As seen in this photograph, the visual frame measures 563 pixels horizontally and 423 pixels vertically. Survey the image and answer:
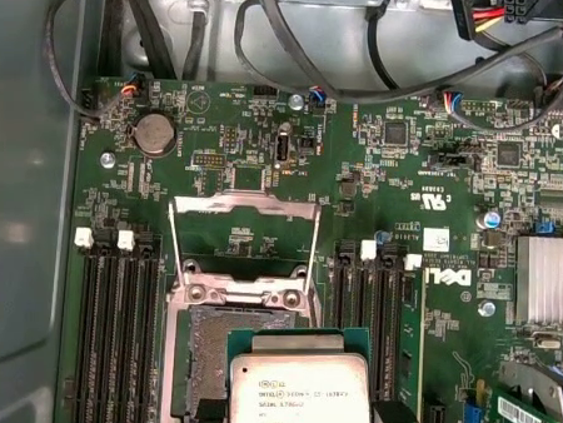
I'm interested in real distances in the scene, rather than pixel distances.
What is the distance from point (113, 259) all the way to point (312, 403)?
135 mm

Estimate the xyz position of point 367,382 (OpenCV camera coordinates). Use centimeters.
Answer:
(2.5, 5.0, 14.6)

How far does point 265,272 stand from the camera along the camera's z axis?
248 millimetres

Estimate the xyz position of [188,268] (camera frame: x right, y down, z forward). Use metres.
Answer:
(-0.047, 0.029, 0.247)

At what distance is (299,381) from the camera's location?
14.7cm

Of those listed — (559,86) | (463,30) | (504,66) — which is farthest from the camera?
(504,66)

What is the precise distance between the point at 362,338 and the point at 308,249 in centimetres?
9.5

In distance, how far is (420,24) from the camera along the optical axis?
276mm

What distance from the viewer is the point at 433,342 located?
9.76 inches

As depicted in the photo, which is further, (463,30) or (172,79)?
(172,79)

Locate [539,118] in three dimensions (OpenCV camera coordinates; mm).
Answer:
(128, -46, 248)

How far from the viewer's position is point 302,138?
24.4 cm

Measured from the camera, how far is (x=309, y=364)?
147 millimetres

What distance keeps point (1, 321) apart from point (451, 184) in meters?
0.215

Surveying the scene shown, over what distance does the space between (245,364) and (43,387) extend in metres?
0.139

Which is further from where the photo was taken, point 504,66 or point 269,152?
point 504,66

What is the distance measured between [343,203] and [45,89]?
0.150 m

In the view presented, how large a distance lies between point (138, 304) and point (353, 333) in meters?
0.126

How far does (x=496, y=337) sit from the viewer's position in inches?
9.79

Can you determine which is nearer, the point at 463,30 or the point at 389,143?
the point at 463,30

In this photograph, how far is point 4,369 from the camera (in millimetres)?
195

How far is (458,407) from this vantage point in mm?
246

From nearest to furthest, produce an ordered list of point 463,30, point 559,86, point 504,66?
1. point 463,30
2. point 559,86
3. point 504,66
